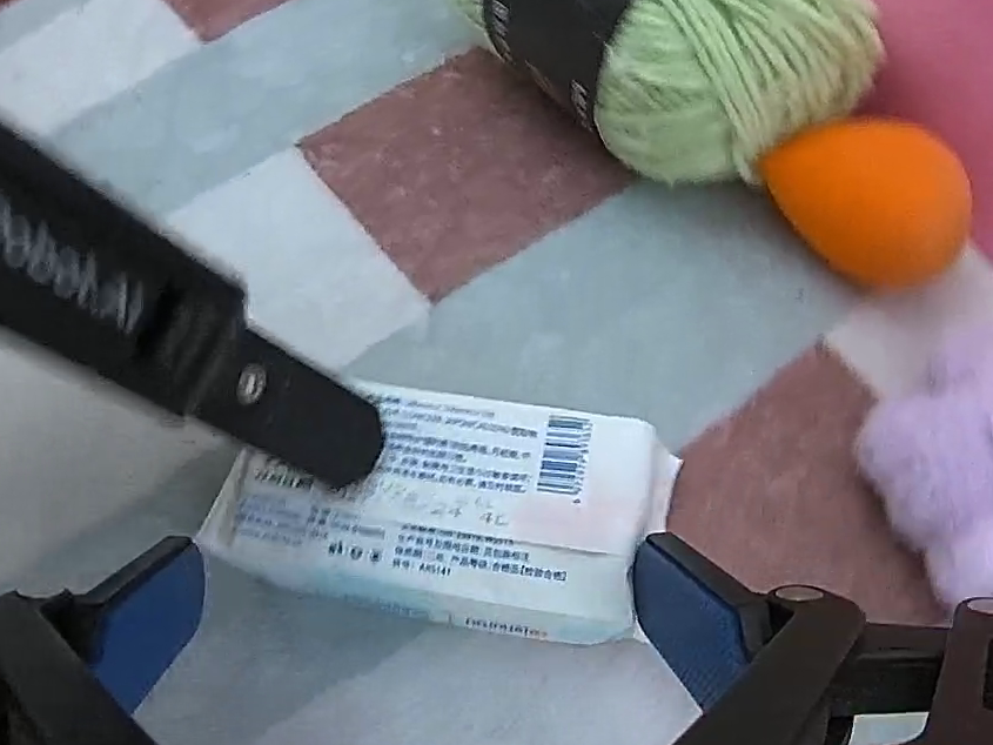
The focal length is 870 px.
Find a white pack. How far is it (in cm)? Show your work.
Pixel: (498, 516)
Opposite edges: (422, 618), (454, 395)
Size in the image = √((454 - 422)² + (618 - 395)²) = 225 px
Physical size ≈ 4.3 cm
Depth = focal length · physical size / size in the image = 870 · 4.3 / 225 = 16.6 cm
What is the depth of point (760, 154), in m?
0.191
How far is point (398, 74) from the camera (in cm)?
25.5
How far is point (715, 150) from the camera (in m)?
0.188
